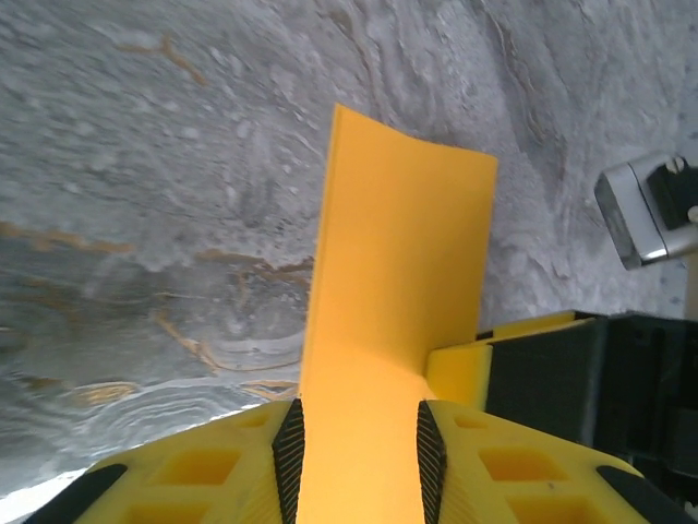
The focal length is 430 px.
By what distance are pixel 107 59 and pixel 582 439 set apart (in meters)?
0.168

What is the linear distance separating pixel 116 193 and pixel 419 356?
5.48 inches

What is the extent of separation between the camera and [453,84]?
19.1 centimetres

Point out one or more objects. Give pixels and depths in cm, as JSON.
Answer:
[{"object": "paper", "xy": [398, 251], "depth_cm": 17.5}]

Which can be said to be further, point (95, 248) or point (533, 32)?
point (533, 32)

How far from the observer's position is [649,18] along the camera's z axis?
0.405 meters

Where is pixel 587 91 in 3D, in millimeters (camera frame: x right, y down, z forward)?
(170, -125, 309)

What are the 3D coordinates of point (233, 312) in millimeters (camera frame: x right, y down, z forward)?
(-36, 15, 126)

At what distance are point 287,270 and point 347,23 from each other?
8.6 centimetres

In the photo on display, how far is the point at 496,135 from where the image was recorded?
0.733 ft

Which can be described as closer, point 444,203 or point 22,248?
point 22,248

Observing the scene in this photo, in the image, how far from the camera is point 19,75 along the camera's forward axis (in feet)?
0.281

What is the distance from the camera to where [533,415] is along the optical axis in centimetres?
14.1

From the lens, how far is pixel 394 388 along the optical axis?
18.4 cm

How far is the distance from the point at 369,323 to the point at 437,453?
0.311ft

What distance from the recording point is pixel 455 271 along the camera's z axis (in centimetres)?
20.6

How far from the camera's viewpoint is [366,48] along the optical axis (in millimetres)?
152

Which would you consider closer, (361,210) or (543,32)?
(361,210)
